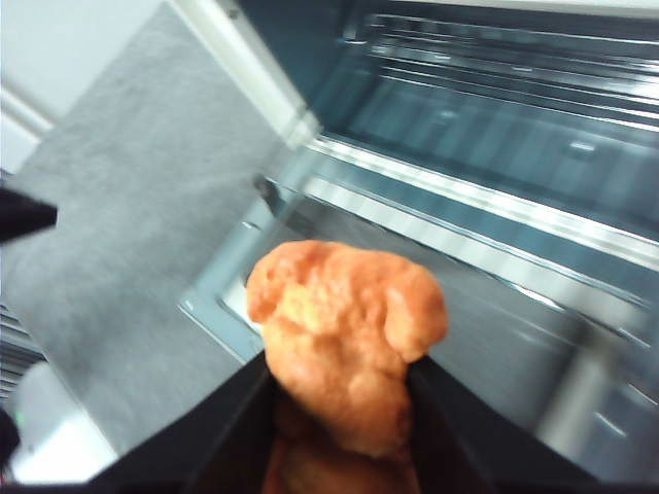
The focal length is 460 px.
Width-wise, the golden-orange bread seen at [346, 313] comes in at 1.4in.
